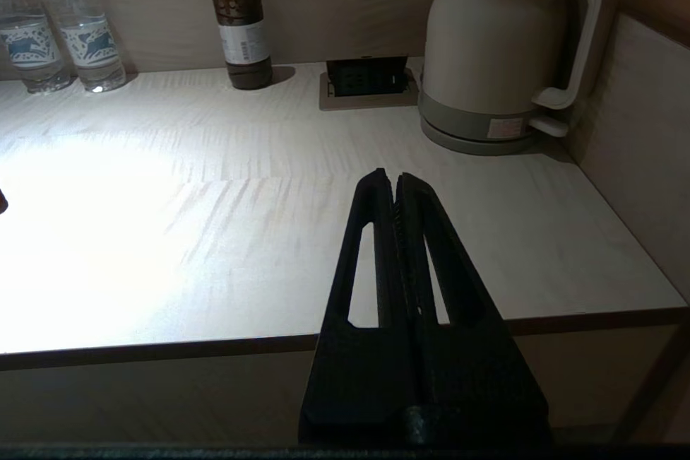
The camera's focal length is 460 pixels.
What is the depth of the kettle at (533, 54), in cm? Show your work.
Actual size ≈ 16.8 cm
Opposite edges: (426, 42), (598, 62)
Size in pixels = √((598 - 426)² + (62 - 42)²) = 173 px
Distance = focal length × actual size / size in pixels = 460 × 16.8 / 173 = 44.7 cm
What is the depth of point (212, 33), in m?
0.694
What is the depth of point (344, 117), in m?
0.578
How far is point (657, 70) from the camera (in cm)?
34.6
